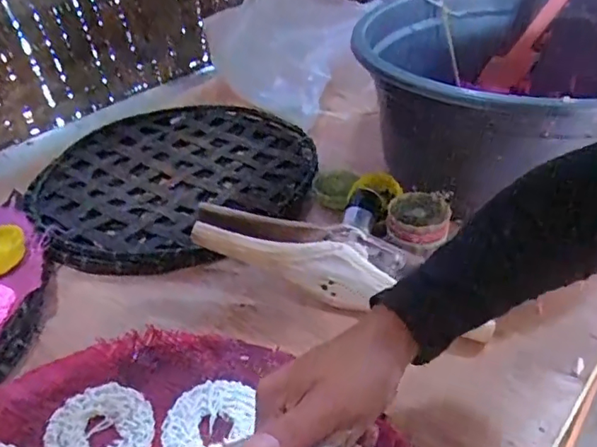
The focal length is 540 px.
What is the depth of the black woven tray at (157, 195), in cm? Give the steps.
Endpoints: (23, 211), (314, 143)
True span ≈ 39.7 cm
Span in the image = √((314 − 23)² + (211 − 143)²) = 299 px
Depth = focal length × true span ÷ span in the image = 540 × 39.7 ÷ 299 = 71.7 cm
